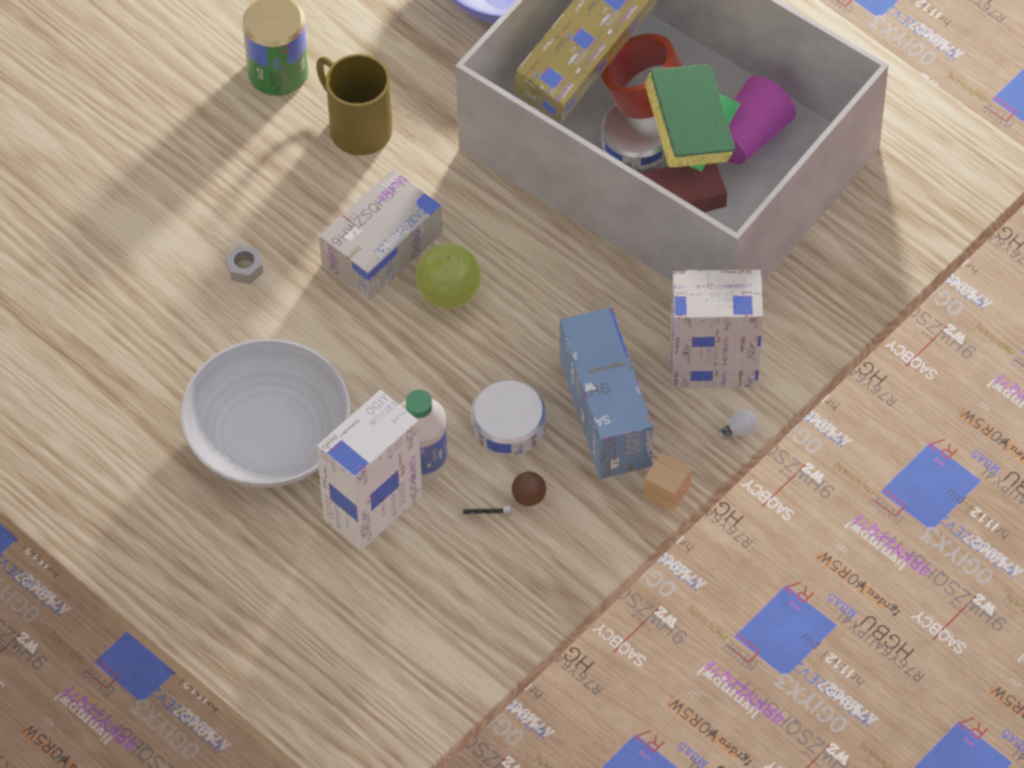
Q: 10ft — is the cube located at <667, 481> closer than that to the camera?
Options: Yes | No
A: No
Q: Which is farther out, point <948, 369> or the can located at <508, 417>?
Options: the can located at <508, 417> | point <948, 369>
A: point <948, 369>
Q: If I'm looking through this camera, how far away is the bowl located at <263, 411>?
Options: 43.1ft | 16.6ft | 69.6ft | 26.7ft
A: 16.6ft
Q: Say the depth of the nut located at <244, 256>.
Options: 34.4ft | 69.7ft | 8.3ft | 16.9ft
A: 16.9ft
